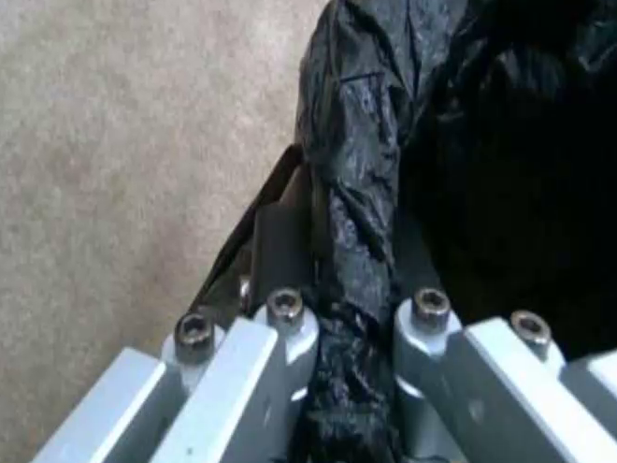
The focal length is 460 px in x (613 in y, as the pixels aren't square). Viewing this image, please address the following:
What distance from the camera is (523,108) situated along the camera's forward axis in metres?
0.185

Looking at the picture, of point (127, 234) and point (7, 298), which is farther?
point (127, 234)

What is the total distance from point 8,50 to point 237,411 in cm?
43.4

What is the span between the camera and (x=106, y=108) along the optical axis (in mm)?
425

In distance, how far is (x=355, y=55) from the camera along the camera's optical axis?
0.373 ft

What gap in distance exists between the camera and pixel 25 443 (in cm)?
29.7

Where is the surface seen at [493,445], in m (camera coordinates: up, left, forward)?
(-0.026, -0.029, 0.076)

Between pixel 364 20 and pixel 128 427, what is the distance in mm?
90

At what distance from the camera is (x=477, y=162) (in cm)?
20.2

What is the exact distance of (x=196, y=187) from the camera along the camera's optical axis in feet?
1.485

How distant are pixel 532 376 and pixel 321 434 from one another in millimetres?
38

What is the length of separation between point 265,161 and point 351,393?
441mm

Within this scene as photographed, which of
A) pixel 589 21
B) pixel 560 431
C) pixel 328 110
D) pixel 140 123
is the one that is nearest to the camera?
pixel 560 431

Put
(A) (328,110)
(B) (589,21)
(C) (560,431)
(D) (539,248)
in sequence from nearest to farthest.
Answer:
1. (C) (560,431)
2. (A) (328,110)
3. (B) (589,21)
4. (D) (539,248)

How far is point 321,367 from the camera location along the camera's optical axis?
0.093m

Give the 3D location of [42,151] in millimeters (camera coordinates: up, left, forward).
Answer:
(51, 226, 374)

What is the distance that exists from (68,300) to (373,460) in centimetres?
32.2

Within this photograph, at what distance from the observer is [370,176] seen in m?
0.105

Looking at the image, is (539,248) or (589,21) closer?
(589,21)

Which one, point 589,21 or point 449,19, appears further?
point 589,21

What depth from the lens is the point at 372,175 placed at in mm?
105

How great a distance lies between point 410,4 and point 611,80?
0.106m

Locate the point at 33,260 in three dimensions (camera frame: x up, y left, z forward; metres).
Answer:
(-0.017, 0.210, 0.340)
